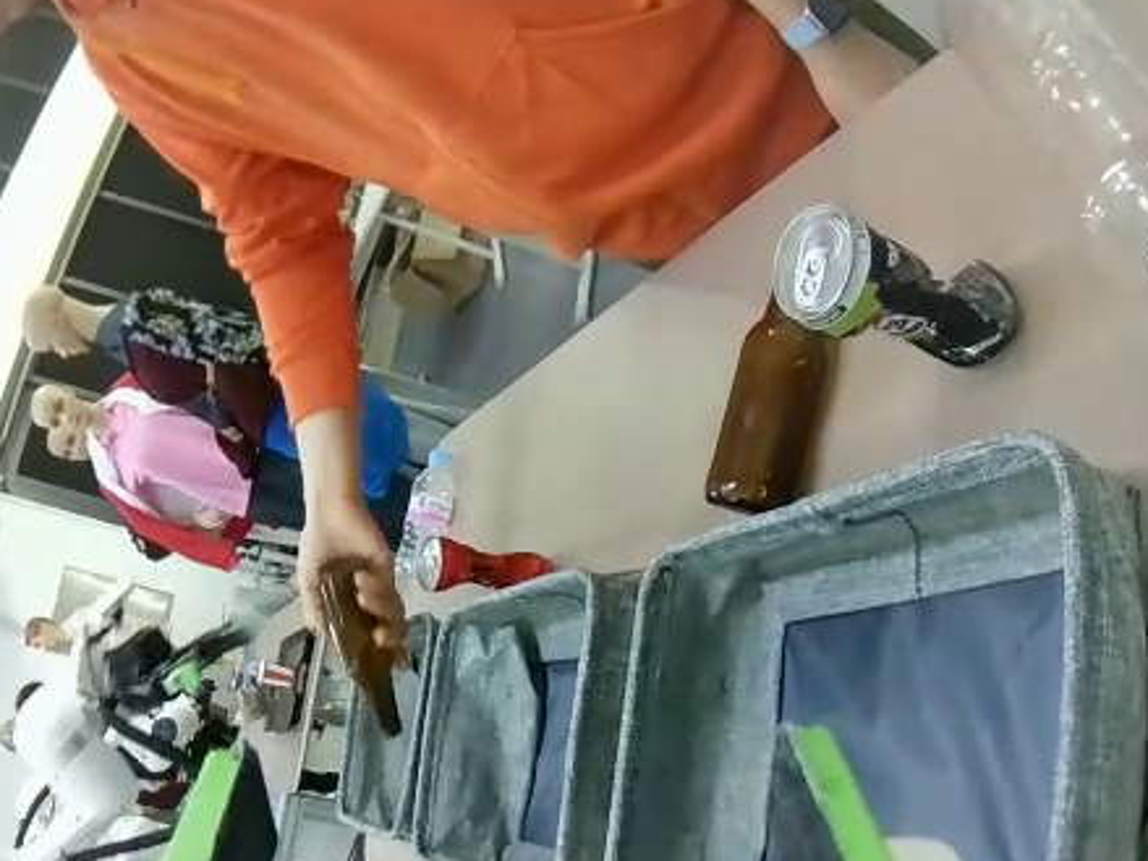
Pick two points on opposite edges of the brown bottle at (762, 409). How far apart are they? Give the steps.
Actual size ≈ 5.6 cm
Endpoints: (727, 400), (813, 423)
Size in pixels = sqrt((813 - 727)^2 + (423 - 400)^2) = 89 px
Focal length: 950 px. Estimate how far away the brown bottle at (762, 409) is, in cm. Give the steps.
Depth = focal length * actual size / size in pixels = 950 * 5.6 / 89 = 59.8 cm
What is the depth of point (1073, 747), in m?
0.258
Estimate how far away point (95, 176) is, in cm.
536.7
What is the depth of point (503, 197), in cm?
77.8
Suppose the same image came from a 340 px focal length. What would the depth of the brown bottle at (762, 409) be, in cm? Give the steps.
Depth = focal length * actual size / size in pixels = 340 * 5.6 / 89 = 21.4 cm
